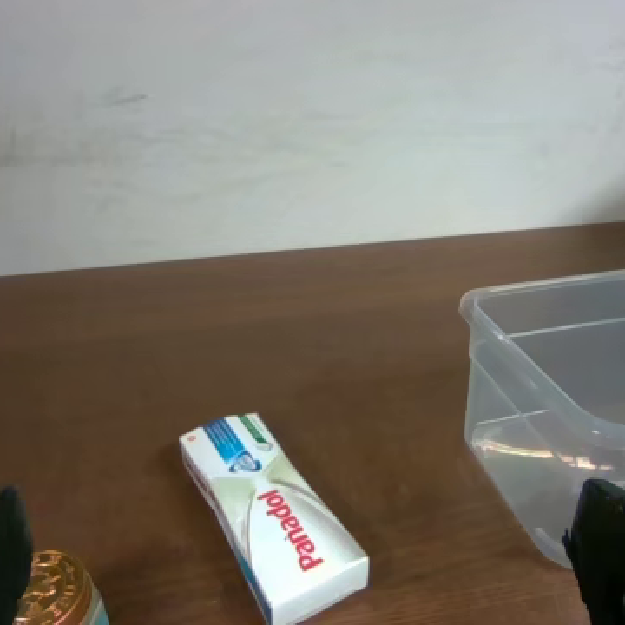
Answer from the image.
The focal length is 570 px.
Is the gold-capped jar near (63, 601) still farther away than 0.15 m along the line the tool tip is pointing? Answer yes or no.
no
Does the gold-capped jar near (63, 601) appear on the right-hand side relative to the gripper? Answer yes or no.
no
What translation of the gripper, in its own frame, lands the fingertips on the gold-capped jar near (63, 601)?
left by 0.090 m, then down by 0.117 m, then forward by 0.070 m
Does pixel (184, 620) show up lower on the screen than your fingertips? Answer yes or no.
yes
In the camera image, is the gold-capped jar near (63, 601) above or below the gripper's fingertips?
below
